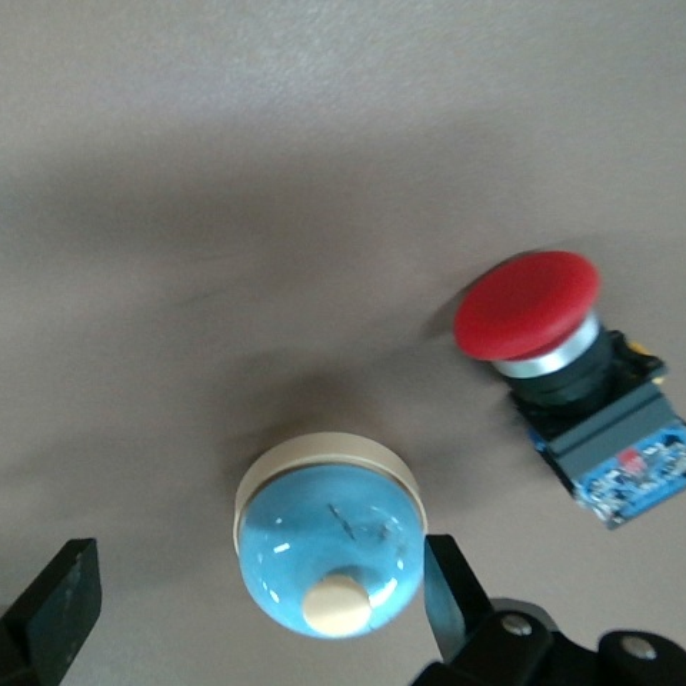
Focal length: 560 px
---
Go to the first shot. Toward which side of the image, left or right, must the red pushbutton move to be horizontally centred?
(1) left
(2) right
(1)

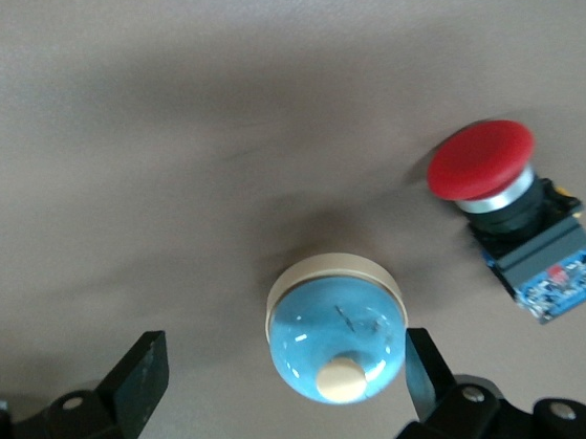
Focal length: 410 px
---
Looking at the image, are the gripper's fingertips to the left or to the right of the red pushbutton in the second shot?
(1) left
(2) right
(1)

